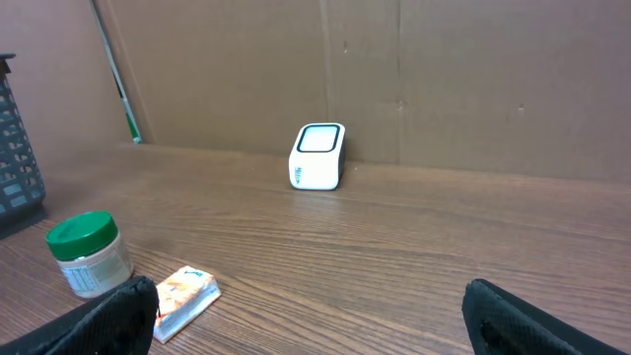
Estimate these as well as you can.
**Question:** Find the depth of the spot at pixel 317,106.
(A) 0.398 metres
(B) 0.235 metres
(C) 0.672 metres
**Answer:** C

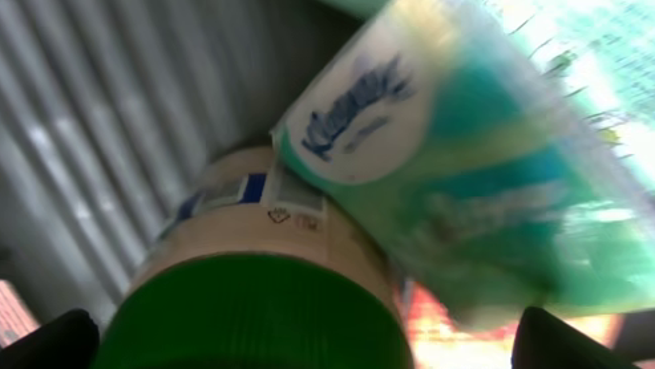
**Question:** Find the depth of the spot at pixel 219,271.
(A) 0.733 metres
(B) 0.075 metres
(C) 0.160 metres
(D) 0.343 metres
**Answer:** B

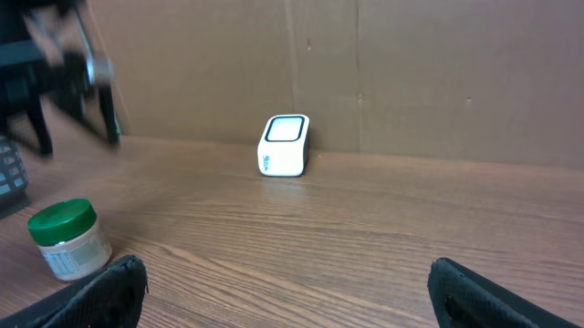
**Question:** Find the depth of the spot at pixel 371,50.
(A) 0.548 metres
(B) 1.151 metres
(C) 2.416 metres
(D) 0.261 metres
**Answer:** A

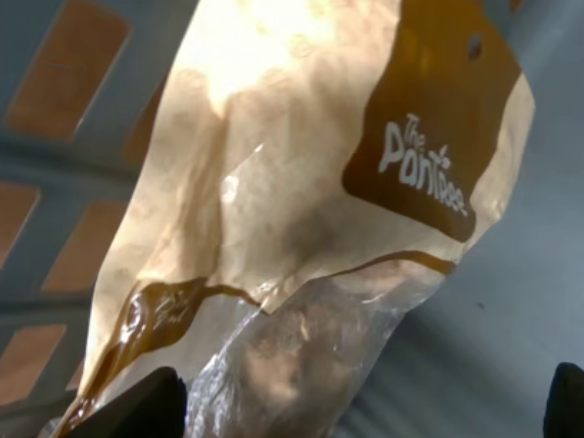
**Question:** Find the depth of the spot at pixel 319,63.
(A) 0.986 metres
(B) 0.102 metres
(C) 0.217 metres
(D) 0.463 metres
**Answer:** B

